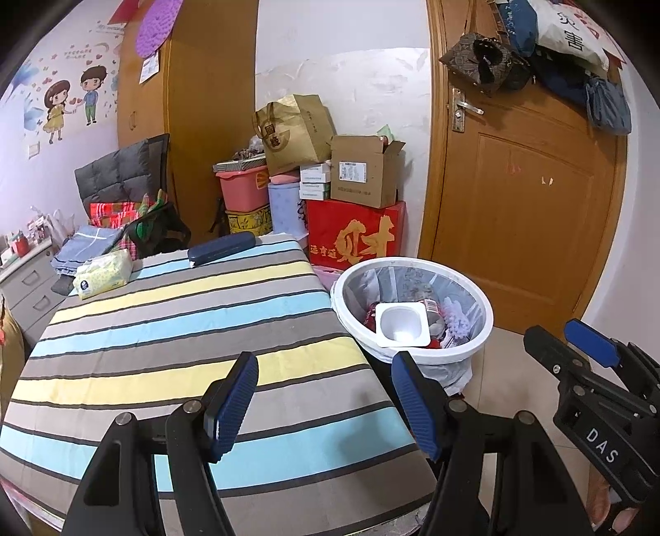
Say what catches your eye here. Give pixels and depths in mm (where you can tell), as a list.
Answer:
- dark blue case (222, 248): 461 mm
- tissue pack (103, 274)
- striped table (173, 330): 291 mm
- white square plastic cup (399, 324): 288 mm
- white trash bin (487, 330): 276 mm
- wooden door (532, 198): 666 mm

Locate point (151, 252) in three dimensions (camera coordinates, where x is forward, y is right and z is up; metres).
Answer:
(0.713, -0.601, 0.127)

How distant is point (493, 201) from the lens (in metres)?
0.765

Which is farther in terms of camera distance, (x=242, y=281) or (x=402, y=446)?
(x=242, y=281)

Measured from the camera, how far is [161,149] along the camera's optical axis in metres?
0.705

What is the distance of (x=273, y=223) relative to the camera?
113.7 centimetres

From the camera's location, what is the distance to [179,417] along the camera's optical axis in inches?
2.52

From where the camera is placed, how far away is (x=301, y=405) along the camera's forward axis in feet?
0.693

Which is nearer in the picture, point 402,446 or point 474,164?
point 402,446

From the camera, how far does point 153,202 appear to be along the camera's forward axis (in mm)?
697

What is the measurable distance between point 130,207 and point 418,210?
3.787 ft

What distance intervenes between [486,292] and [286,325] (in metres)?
0.985

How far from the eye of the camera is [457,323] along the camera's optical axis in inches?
11.74

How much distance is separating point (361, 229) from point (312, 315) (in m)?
0.717

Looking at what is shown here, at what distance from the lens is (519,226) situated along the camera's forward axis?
29.47 inches

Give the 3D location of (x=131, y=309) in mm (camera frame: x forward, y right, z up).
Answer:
(324, -320, -34)

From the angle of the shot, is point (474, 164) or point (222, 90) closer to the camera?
point (474, 164)

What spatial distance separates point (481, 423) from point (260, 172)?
1169 mm
